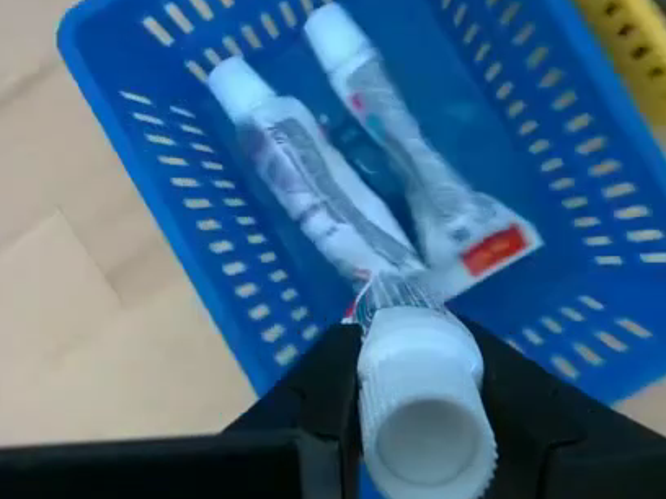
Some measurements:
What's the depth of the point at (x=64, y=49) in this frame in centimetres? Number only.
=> 13.0
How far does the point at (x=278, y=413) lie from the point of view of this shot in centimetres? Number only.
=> 6.6
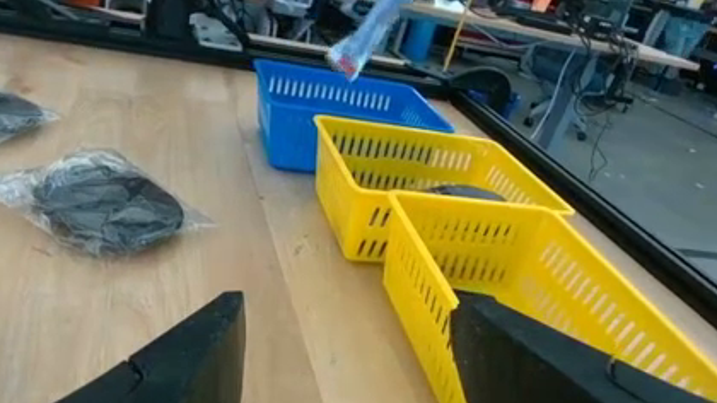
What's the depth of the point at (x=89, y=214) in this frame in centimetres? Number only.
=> 32.3
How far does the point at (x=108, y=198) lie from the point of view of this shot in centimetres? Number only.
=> 33.8
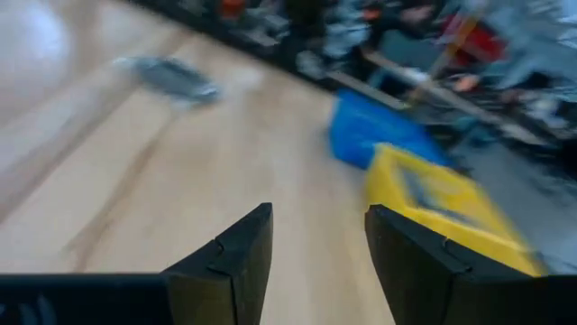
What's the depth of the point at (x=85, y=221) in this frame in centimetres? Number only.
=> 18.8
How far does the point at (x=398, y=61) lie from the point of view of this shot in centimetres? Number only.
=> 206.4
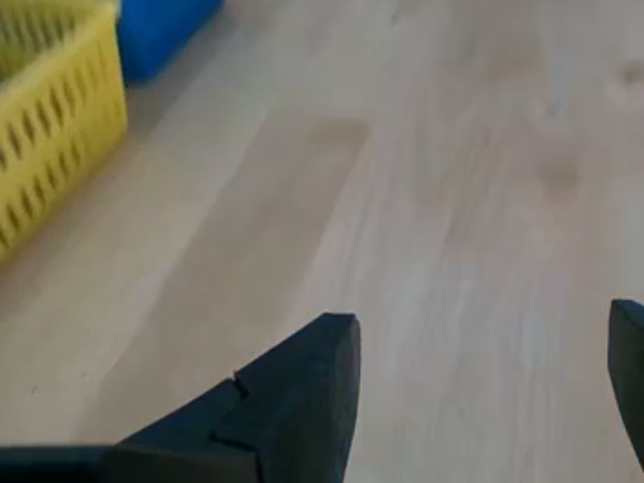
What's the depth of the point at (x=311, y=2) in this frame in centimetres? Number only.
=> 33.1
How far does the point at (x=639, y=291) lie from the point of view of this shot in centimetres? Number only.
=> 18.7
